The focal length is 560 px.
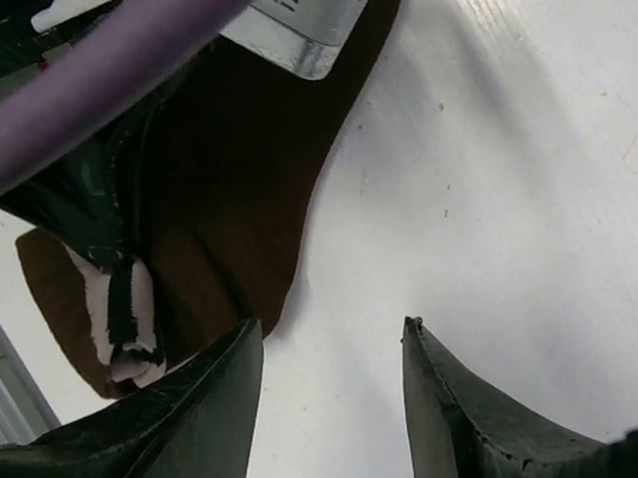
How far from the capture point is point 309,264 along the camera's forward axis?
0.768 ft

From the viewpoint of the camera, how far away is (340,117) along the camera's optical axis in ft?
0.719

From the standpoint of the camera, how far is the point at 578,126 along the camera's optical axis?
19.7 cm

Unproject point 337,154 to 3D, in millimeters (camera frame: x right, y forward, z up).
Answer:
(8, 223, 33)

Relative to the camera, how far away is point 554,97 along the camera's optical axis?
198 mm

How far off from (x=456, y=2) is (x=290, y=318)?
5.49 inches

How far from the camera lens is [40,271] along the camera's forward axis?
25.5 cm

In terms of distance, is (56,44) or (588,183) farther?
(588,183)

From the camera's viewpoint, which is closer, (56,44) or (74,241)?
(56,44)

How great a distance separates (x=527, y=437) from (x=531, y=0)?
6.77 inches

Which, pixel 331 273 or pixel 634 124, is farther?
pixel 331 273

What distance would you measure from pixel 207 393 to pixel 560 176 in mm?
158

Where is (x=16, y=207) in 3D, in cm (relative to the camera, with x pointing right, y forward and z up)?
(-10.9, 20.7, 1.1)

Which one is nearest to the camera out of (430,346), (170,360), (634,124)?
(430,346)

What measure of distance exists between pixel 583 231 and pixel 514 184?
30 mm

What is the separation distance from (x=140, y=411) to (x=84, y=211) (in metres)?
0.141

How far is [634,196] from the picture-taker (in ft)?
0.639

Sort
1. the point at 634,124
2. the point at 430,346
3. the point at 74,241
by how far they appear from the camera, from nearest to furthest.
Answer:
1. the point at 430,346
2. the point at 634,124
3. the point at 74,241

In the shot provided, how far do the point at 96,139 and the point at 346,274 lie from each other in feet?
0.345

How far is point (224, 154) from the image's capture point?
0.232 metres

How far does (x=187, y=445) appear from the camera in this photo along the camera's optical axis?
8.6cm

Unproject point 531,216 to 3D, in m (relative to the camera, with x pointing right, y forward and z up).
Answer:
(0.080, 0.206, 0.009)

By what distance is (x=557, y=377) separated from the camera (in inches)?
8.34
